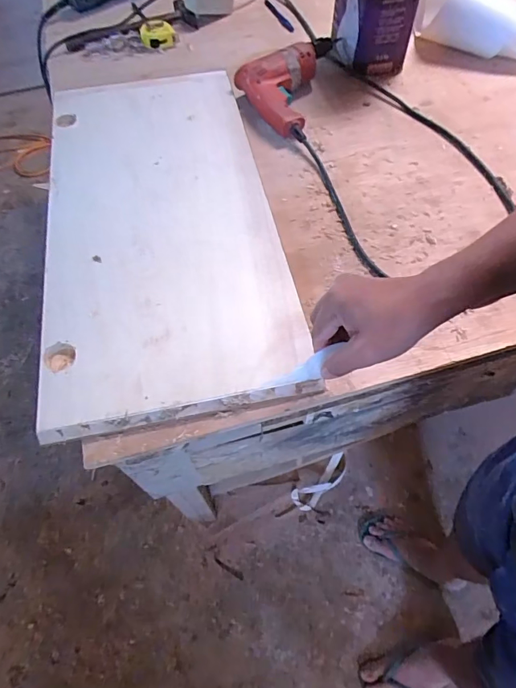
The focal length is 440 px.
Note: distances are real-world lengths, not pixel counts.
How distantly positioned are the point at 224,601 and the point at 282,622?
0.511 ft

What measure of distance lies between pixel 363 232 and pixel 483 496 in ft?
1.340

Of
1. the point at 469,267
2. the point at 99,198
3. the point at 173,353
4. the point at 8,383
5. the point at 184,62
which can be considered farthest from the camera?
the point at 8,383

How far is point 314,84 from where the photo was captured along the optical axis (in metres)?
0.835

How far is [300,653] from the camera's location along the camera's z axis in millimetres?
1059

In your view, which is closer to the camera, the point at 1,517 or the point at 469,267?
the point at 469,267

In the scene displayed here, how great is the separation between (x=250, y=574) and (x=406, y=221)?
0.967m

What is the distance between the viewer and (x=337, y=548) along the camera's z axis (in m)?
1.181

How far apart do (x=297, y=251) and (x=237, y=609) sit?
946 millimetres

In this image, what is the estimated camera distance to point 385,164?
2.361 feet

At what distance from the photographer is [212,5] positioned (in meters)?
0.980

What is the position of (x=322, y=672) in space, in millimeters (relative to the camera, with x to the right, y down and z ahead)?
(153, 778, 1039)

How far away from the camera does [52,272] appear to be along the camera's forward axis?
59.2 centimetres

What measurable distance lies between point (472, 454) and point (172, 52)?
4.300ft

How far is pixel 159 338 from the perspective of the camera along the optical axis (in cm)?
53.6

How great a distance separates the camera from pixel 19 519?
122.7cm

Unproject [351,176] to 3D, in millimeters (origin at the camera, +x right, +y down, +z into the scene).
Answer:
(152, -270, 709)

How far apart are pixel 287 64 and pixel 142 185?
355 mm

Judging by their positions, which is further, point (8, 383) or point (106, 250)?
point (8, 383)

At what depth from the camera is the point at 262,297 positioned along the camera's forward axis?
568 mm

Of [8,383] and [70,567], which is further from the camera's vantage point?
[8,383]

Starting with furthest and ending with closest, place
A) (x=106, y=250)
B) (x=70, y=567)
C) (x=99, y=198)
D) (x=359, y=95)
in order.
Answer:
(x=70, y=567), (x=359, y=95), (x=99, y=198), (x=106, y=250)

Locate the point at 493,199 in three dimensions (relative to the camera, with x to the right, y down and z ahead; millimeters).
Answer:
(356, -218, 663)
